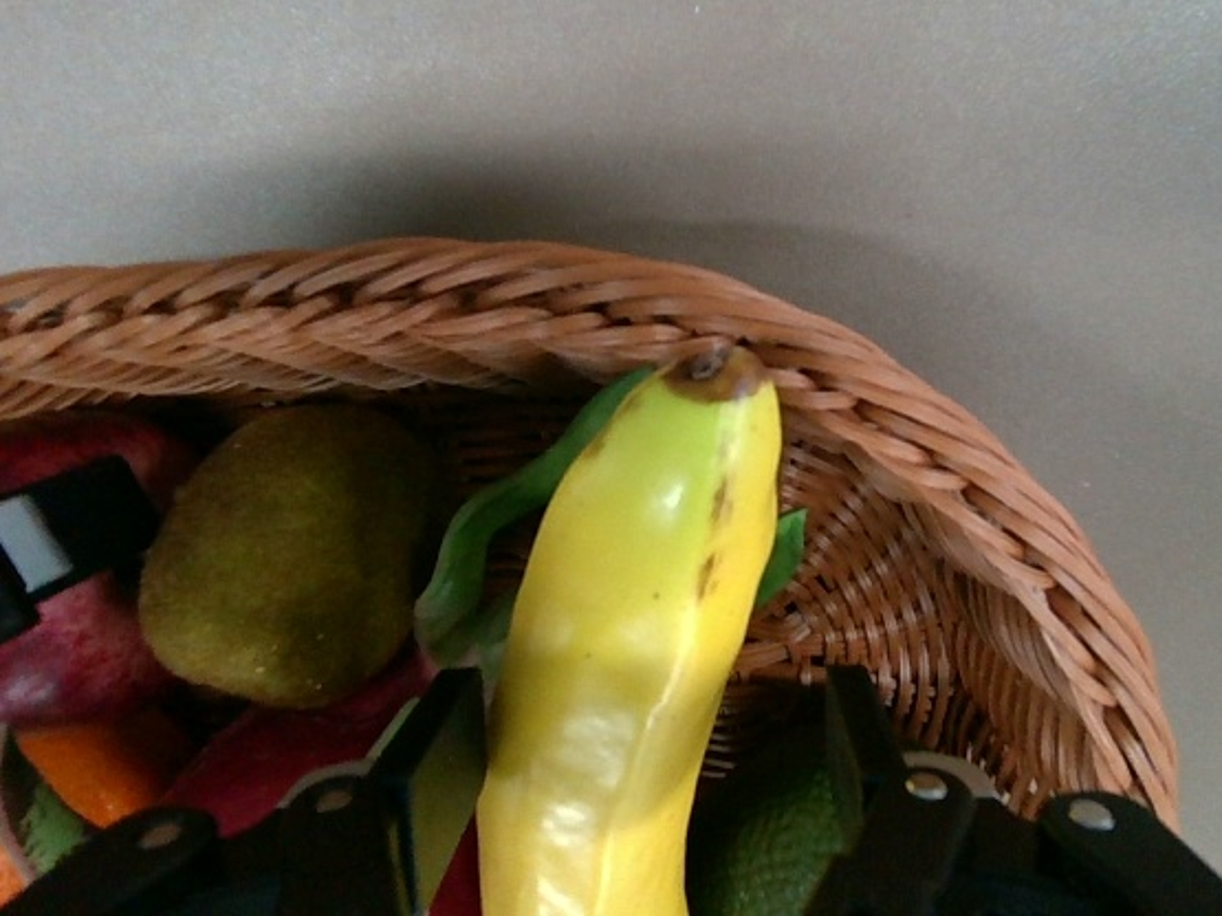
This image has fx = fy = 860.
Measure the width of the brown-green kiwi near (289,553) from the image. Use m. approximately 0.050 m
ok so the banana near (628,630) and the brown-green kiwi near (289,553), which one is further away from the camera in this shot the brown-green kiwi
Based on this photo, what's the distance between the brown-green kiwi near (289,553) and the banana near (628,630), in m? approximately 0.084 m
